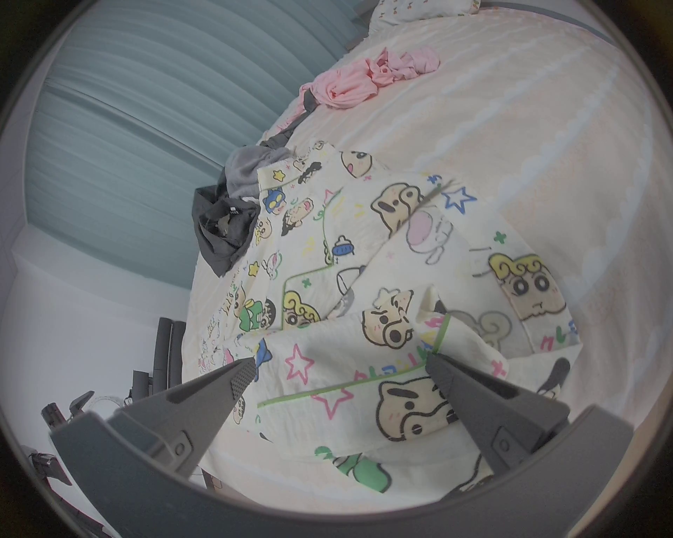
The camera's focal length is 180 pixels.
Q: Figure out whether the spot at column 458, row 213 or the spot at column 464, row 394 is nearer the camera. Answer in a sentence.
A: Of the spot at column 464, row 394 and the spot at column 458, row 213, the one in front from the camera's view is the spot at column 464, row 394.
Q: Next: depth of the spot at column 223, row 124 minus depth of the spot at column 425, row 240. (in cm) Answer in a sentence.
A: The spot at column 223, row 124 is farther from the camera than the spot at column 425, row 240 by 82.2 centimeters.
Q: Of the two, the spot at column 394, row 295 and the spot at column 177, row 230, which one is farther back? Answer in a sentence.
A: Between the spot at column 394, row 295 and the spot at column 177, row 230, the object deeper in the scene is the spot at column 177, row 230.
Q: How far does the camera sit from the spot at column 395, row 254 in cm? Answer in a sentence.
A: Relative to the camera, the spot at column 395, row 254 sits at a depth of 13.6 centimeters.
